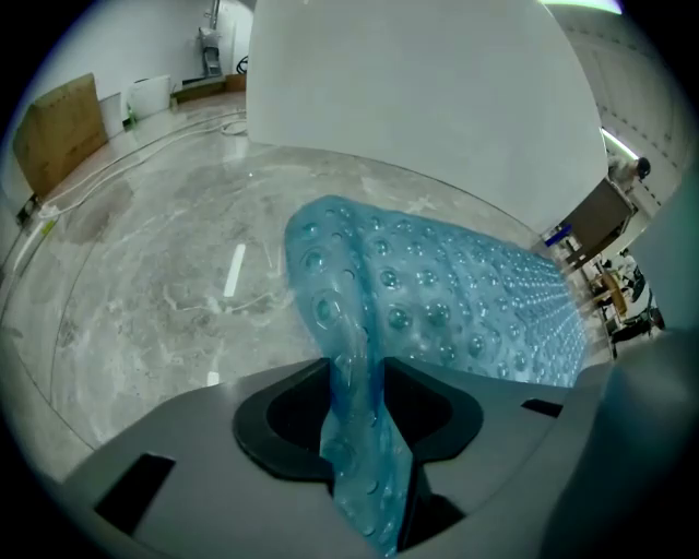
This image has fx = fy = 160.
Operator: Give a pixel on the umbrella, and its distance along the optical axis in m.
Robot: I can't spot any umbrella.
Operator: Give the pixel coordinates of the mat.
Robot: (469, 306)
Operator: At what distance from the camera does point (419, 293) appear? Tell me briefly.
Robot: Depth: 0.167 m.
